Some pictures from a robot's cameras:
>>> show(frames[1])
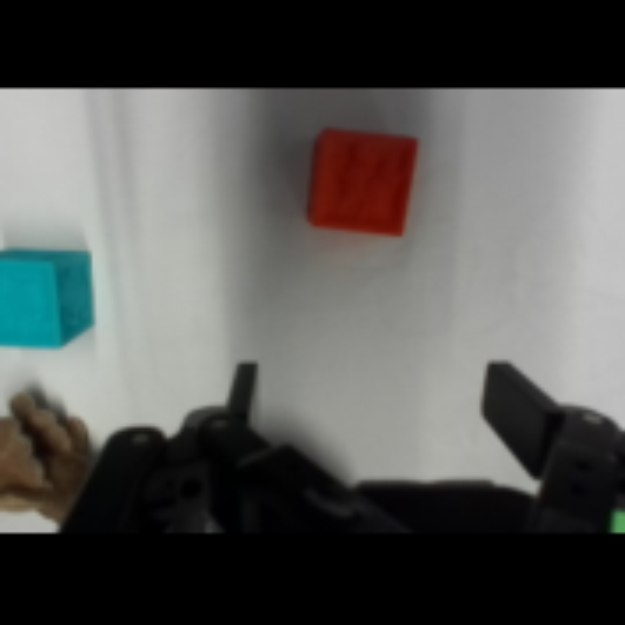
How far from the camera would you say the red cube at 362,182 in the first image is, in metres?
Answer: 0.251m.
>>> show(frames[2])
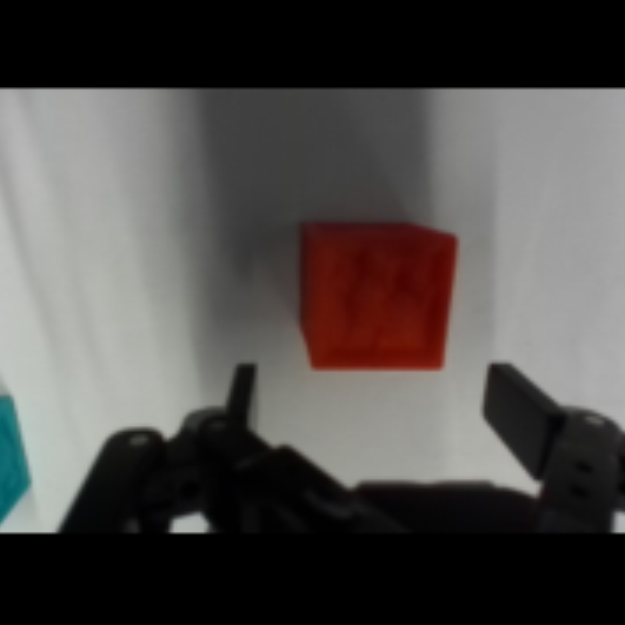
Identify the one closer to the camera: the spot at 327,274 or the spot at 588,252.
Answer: The spot at 327,274.
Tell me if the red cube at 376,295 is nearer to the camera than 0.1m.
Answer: No.
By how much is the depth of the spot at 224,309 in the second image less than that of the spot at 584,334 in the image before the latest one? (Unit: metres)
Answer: 0.114m.
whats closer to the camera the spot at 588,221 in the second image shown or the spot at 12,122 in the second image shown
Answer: The spot at 12,122 in the second image shown.
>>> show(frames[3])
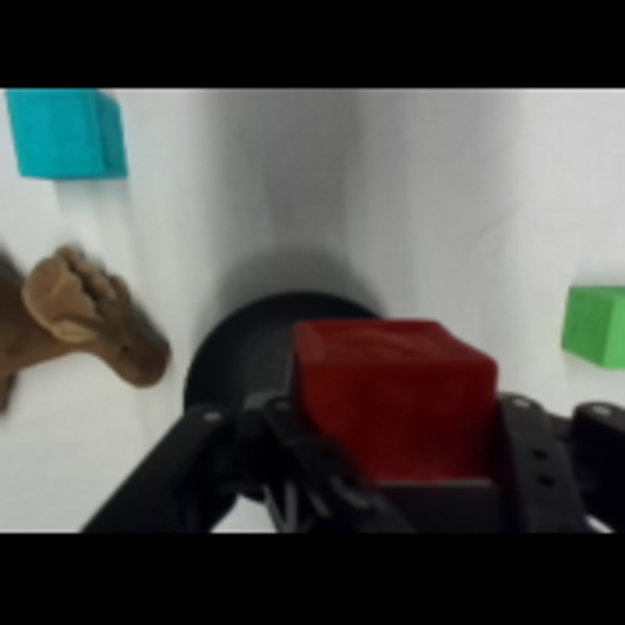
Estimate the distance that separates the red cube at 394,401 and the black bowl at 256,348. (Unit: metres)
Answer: 0.252m.
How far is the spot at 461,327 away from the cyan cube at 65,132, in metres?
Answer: 0.337m.
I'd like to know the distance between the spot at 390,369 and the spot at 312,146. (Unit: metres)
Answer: 0.269m.
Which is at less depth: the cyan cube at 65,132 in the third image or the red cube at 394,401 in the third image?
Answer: The red cube.
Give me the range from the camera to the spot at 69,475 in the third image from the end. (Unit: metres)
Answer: 0.302m.
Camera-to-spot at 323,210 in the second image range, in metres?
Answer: 0.210m.
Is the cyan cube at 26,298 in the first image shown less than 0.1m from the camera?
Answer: No.
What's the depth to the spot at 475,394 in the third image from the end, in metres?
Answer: 0.340m.
